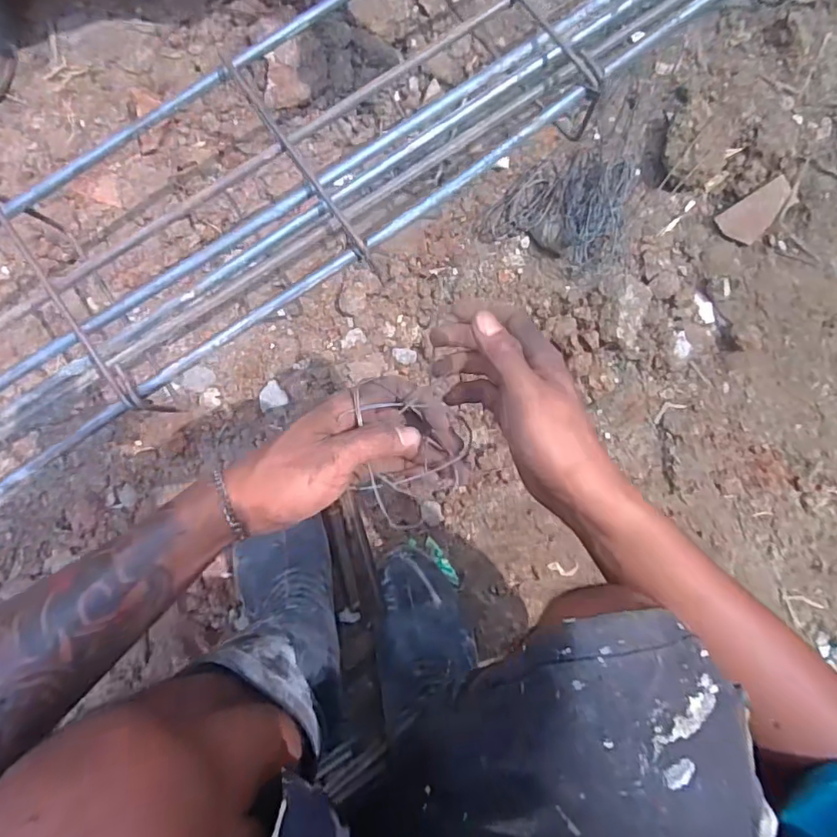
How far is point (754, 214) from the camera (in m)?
0.626
